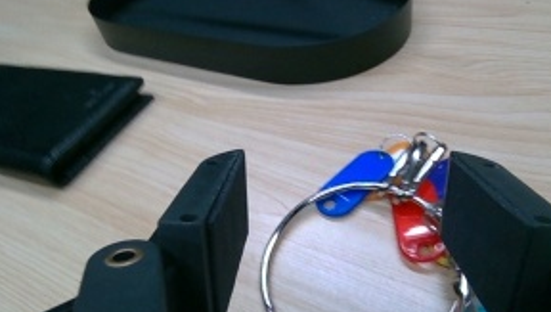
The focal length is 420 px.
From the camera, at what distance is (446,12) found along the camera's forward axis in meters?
0.323

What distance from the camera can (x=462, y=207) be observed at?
0.296ft

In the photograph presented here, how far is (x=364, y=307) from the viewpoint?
16.4 centimetres

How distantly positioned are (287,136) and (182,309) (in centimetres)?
17.9

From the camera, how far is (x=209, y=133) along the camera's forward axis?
0.868ft

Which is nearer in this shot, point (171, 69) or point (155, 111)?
point (155, 111)

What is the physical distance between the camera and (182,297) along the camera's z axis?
75mm

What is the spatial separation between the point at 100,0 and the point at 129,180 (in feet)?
0.750

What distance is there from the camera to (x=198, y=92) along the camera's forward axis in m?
0.299

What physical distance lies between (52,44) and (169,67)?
0.462 ft

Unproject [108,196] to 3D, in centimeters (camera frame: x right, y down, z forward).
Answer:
(-9.3, 2.3, 24.0)

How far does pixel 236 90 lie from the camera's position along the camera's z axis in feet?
0.959

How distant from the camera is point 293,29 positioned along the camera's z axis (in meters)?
0.337

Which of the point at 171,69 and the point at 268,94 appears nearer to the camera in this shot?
the point at 268,94

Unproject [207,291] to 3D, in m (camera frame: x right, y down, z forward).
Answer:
(-0.012, 0.024, 0.074)

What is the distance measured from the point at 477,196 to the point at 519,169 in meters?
0.140

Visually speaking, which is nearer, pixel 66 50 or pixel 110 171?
pixel 110 171

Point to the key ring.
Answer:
[356, 274]
